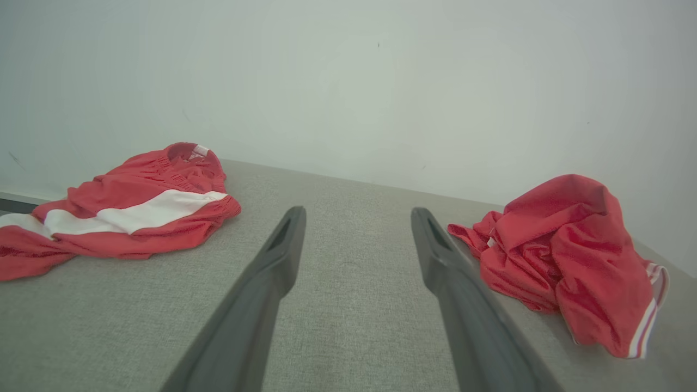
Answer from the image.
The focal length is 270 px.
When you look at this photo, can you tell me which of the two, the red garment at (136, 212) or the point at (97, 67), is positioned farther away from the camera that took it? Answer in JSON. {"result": "point at (97, 67)"}
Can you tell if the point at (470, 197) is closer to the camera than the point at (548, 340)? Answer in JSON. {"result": false}
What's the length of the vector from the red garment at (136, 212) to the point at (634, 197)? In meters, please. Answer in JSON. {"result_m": 1.183}
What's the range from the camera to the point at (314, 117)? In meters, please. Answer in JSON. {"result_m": 0.622}
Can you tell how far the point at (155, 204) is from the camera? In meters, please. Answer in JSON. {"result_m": 0.276}
